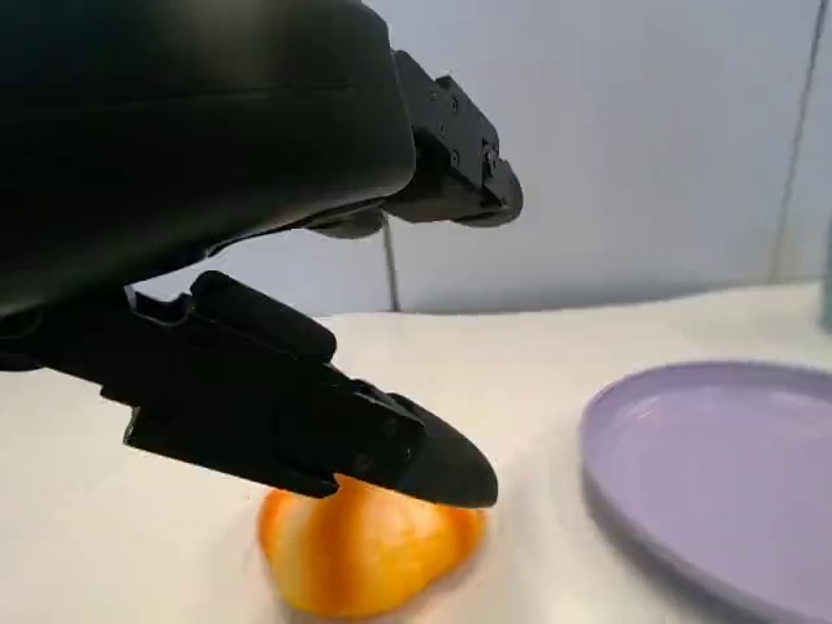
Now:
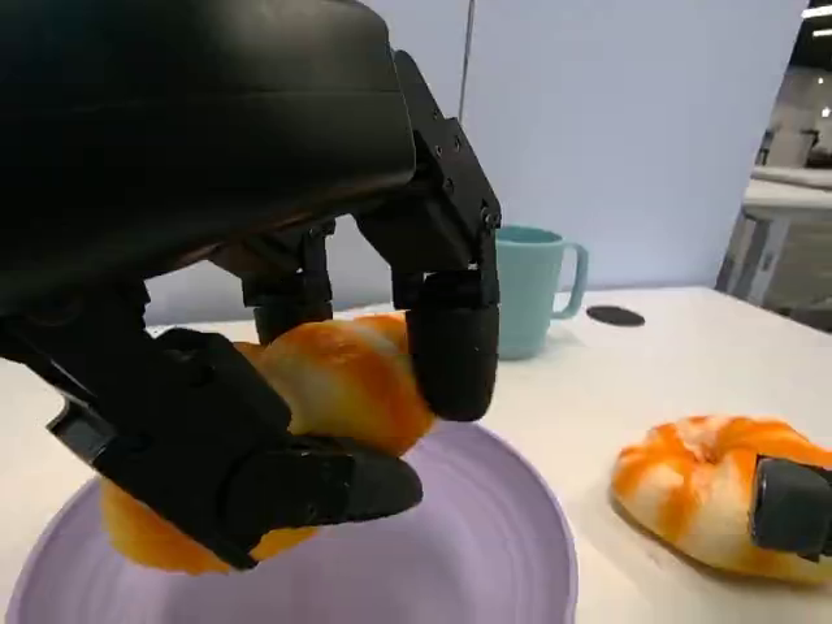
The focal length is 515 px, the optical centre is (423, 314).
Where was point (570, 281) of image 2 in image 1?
out of view
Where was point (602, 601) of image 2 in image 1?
out of view
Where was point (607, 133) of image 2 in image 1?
out of view
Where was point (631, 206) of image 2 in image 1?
out of view
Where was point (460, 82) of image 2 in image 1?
[813, 63]
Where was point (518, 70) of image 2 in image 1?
out of view
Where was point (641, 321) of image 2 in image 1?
out of view
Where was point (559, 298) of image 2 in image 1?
out of view
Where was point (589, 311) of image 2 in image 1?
out of view
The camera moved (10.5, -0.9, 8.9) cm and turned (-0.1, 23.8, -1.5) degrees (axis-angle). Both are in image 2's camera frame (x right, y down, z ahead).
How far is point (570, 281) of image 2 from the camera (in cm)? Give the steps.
In image 1: out of view, so can't triangulate
Depth by eye ≈ 55.8 cm
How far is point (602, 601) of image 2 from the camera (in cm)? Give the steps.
In image 1: out of view, so can't triangulate
Depth by eye ≈ 20.1 cm
